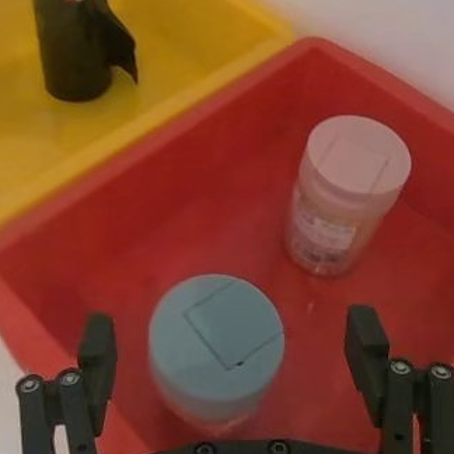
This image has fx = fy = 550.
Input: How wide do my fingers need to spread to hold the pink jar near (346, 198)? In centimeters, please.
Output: 4.6 cm
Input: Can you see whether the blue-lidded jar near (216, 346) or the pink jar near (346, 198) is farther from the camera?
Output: The pink jar
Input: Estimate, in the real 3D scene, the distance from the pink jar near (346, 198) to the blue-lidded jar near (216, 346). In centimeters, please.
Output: 9.7 cm
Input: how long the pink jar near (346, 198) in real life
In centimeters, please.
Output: 8.7 cm
